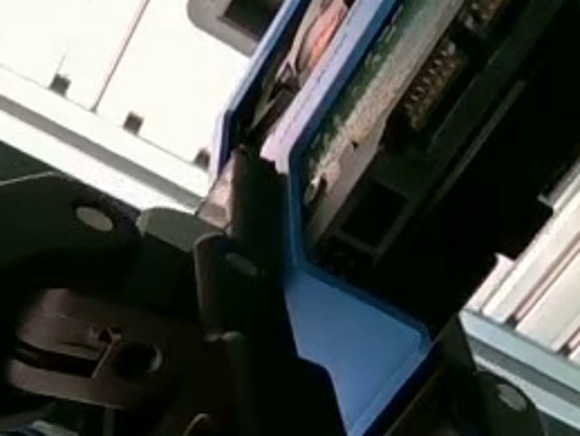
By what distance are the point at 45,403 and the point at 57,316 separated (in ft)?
0.038

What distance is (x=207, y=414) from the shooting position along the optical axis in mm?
92

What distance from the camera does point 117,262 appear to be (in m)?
0.106

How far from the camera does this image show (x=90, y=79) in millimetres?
441

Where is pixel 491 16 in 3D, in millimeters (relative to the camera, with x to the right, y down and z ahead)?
(26, -26, 119)

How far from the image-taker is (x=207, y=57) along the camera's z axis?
1.437 ft

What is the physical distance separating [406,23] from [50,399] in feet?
0.256

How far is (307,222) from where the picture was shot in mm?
141

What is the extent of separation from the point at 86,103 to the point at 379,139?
0.344 meters

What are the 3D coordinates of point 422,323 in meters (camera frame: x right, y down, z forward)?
(0.020, 0.016, 0.133)

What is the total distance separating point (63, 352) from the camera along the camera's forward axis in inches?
4.08

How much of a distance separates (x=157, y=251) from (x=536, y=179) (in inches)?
2.09

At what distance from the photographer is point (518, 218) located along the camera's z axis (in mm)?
128

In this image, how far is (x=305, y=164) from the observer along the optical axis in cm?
15.8

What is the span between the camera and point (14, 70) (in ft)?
1.441

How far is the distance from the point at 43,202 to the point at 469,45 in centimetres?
5.9

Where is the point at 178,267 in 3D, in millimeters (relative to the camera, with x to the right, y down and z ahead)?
(-15, 7, 115)
